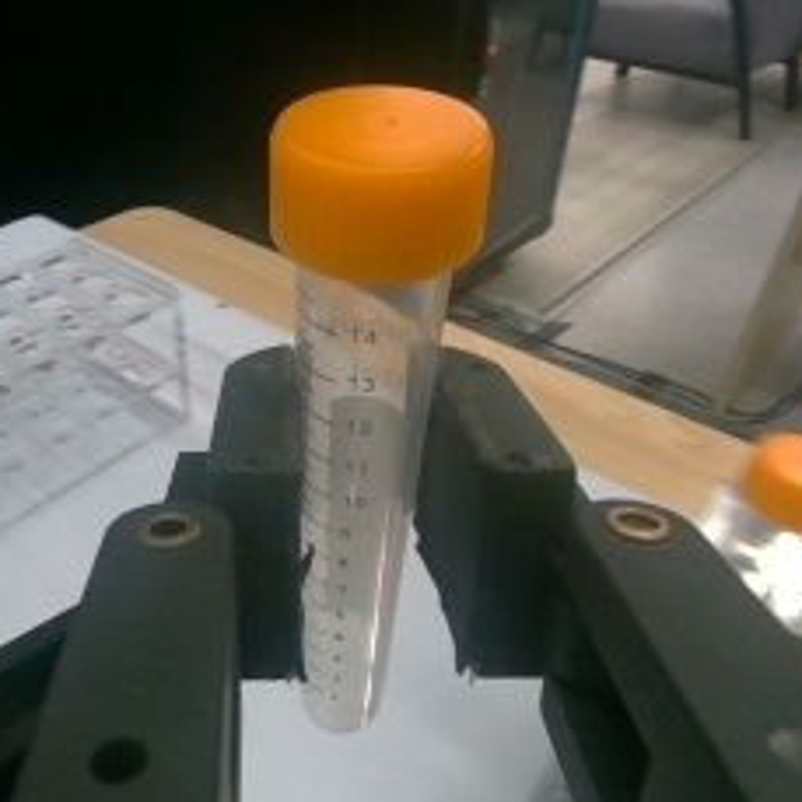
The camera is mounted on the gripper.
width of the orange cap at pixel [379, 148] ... 18 mm.
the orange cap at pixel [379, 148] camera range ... 60 mm.
